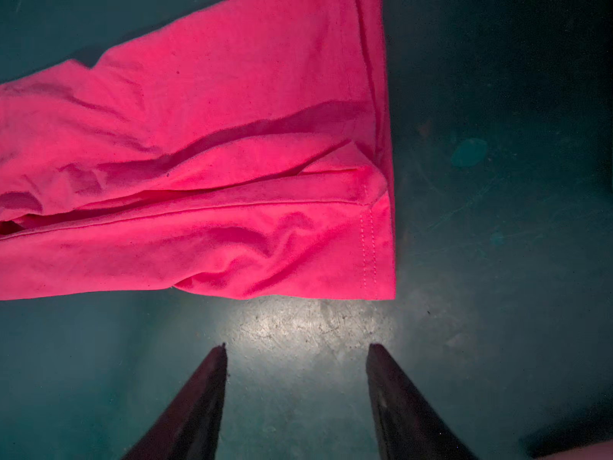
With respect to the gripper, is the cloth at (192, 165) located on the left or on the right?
left
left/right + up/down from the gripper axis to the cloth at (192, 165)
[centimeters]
6.8 to the left / 3.7 up
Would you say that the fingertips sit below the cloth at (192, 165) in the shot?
yes
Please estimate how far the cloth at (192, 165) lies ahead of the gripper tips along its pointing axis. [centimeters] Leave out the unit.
12.1
